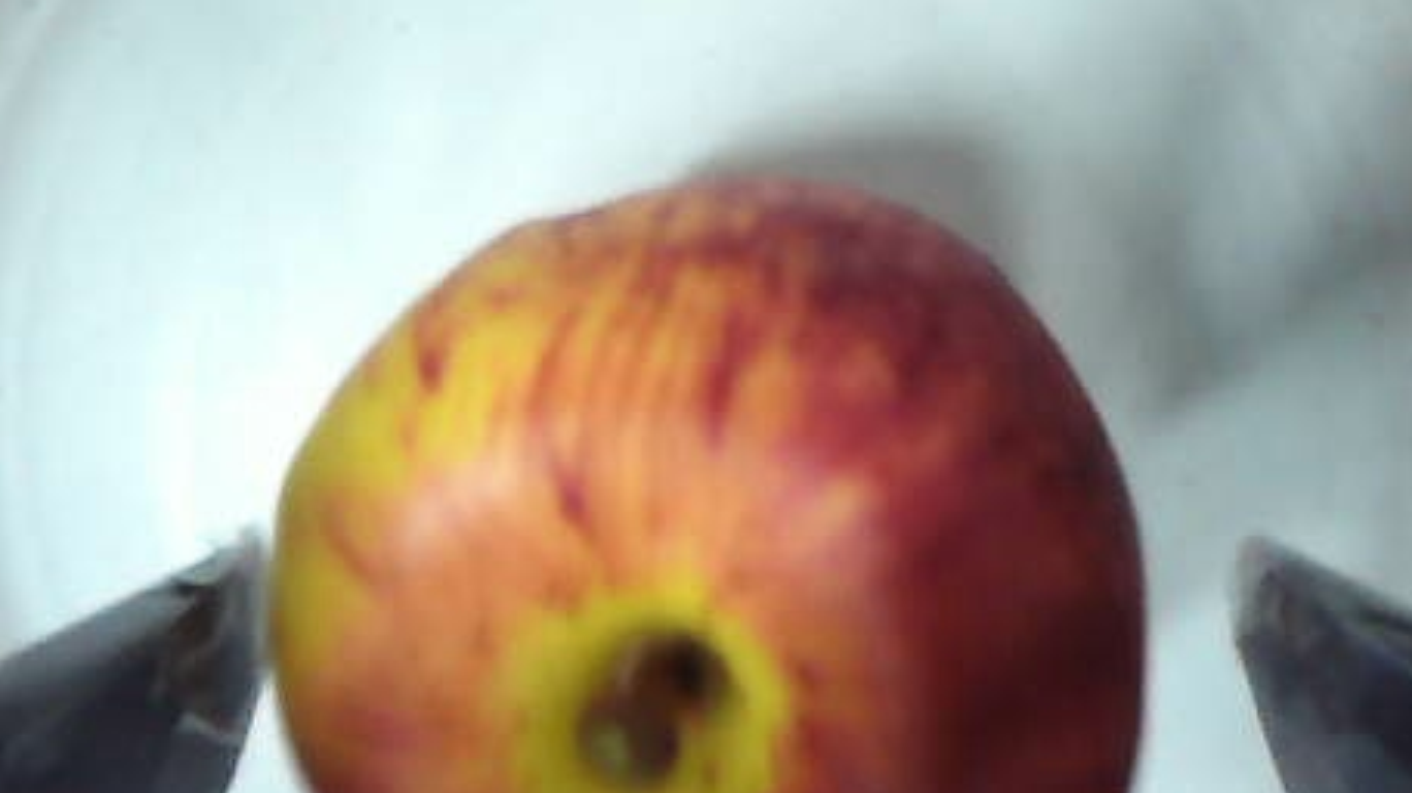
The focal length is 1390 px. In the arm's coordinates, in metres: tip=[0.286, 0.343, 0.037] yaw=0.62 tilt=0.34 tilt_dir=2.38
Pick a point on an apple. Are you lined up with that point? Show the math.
Apple: pixel (707, 748)
Going straight down, the gripper lands at: (763, 578)
Error right in the picture ≈ -0.002 m
Error up in the picture ≈ -0.003 m
Picture right, in the arm's axes = (cos(yaw), sin(yaw)) = (cos(0.62), sin(0.62)) = (0.814, 0.581)
Picture up, in the arm's axes = (-sin(yaw), cos(yaw)) = (-0.581, 0.814)
Move = error right × picture right + error up × picture up = -0.002 × (0.814, 0.581) + (-0.003) × (-0.581, 0.814) = (0.000, -0.004) m
Target = tip + move = (0.286, 0.343) + (0.000, -0.004) = (0.286, 0.339) m
Length of the move = √(0.000² + (-0.004)²) = 0.004 m
Lined up (within 0.02 m)? 0.004 < 0.02, so yes
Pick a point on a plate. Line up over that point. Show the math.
Plate: pixel (215, 35)
Going straight down, the gripper lands at: (763, 578)
Error right in the picture ≈ -0.065 m
Error up in the picture ≈ 0.055 m
Picture right, in the arm's axes = (cos(yaw), sin(yaw)) = (cos(0.62), sin(0.62)) = (0.814, 0.581)
Picture up, in the arm's axes = (-sin(yaw), cos(yaw)) = (-0.581, 0.814)
Move = error right × picture right + error up × picture up = -0.065 × (0.814, 0.581) + 0.055 × (-0.581, 0.814) = (-0.085, 0.007) m
Target = tip + move = (0.286, 0.343) + (-0.085, 0.007) = (0.201, 0.350) m
Length of the move = √((-0.085)² + 0.007²) = 0.085 m
Lined up before moving (within 0.02 m)? 0.085 ≥ 0.02, so no
